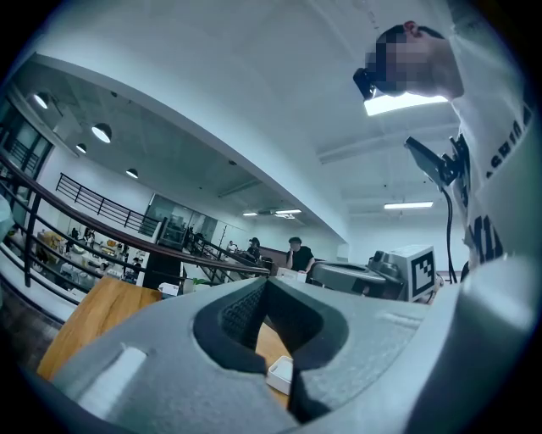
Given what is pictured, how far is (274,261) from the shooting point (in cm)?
544.9

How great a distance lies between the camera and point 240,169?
150.76 inches

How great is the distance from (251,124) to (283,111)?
90.0 centimetres

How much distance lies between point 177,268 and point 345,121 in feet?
21.291

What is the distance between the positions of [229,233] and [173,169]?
347.7 centimetres

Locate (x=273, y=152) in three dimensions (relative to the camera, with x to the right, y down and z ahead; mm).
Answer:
(72, -995, 1866)

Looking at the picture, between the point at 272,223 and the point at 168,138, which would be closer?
the point at 168,138

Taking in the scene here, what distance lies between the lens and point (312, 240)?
16.501ft

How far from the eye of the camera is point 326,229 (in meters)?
3.316

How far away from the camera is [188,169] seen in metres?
4.076

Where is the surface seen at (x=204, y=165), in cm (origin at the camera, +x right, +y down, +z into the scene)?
(-213.8, -166.4, 380.4)

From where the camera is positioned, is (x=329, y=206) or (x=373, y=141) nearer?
(x=373, y=141)

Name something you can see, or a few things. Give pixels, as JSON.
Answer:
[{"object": "container", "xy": [281, 375]}]

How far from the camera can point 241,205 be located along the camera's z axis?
19.531 ft

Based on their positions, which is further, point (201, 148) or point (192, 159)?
point (192, 159)

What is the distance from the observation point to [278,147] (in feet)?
6.367

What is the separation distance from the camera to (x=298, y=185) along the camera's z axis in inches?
88.43

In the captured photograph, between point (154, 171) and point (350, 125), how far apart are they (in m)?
6.100
